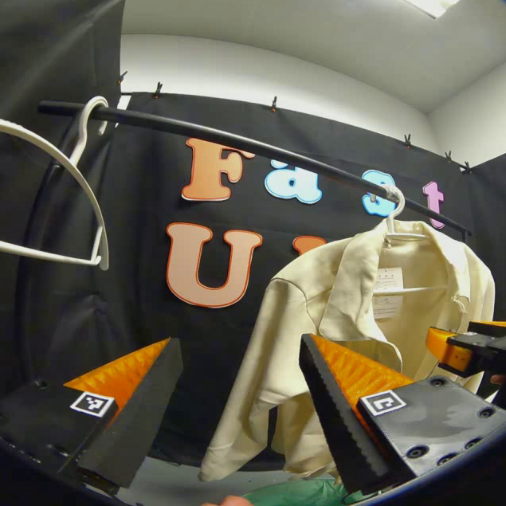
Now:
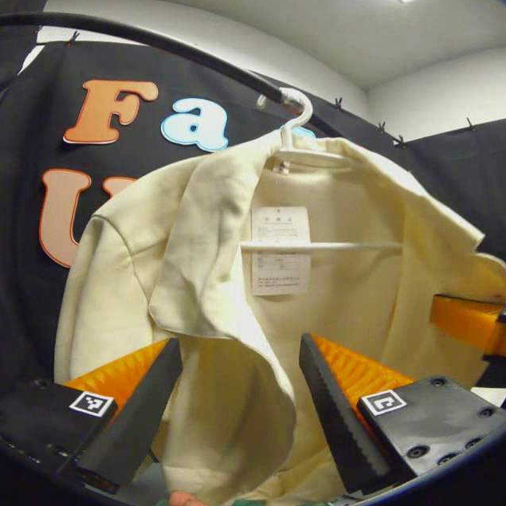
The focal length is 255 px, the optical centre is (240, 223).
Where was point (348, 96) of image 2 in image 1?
[413, 125]
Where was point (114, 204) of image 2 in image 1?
[292, 271]
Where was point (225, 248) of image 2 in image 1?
[366, 297]
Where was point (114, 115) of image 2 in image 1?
[222, 173]
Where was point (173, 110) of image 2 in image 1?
[272, 166]
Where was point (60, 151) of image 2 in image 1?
[179, 206]
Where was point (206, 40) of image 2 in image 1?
[277, 85]
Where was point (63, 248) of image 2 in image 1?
[190, 289]
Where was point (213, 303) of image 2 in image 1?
[363, 324]
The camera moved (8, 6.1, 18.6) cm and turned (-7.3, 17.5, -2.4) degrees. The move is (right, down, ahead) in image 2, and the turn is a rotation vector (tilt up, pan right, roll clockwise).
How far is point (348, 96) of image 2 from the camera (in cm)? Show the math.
Same point in image 1: (413, 125)
Lens distortion: too large to triangulate
Estimated depth ≈ 200.5 cm
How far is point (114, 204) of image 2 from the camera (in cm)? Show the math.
Same point in image 1: (292, 271)
Lens distortion: too large to triangulate
Estimated depth ≈ 23.4 cm
